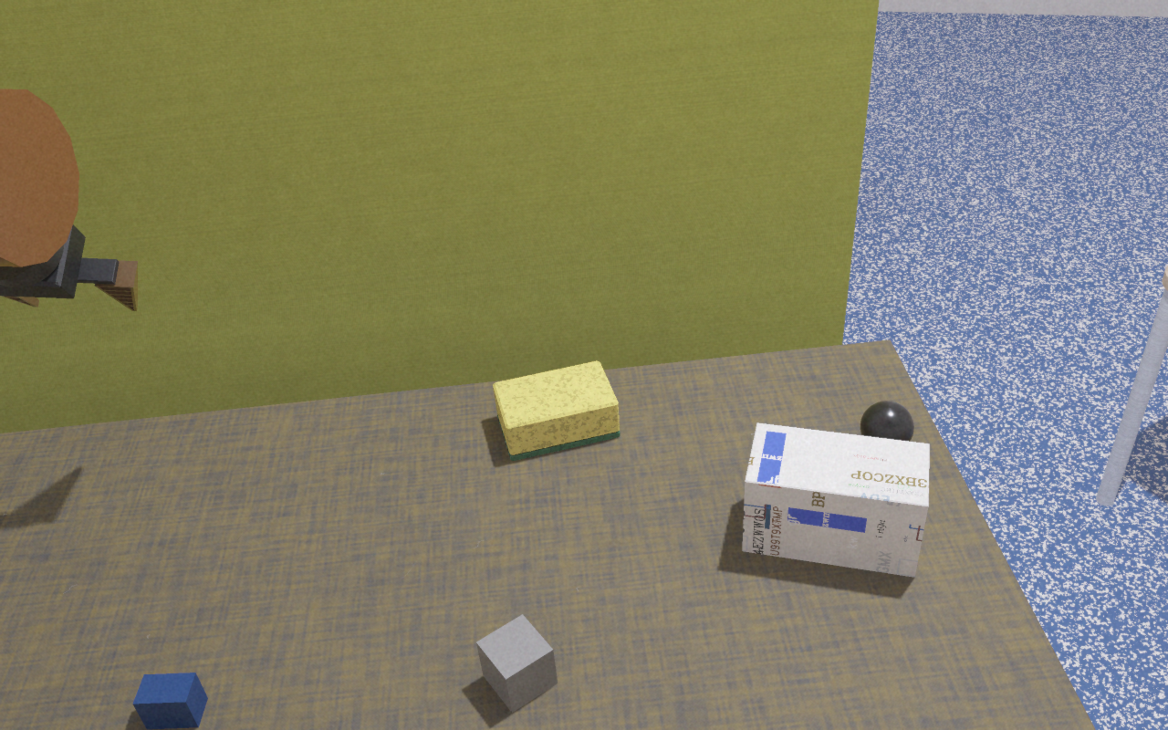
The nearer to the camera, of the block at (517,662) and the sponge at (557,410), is the block.
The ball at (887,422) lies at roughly 33.5 inches from the camera.
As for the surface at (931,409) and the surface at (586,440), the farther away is the surface at (931,409).
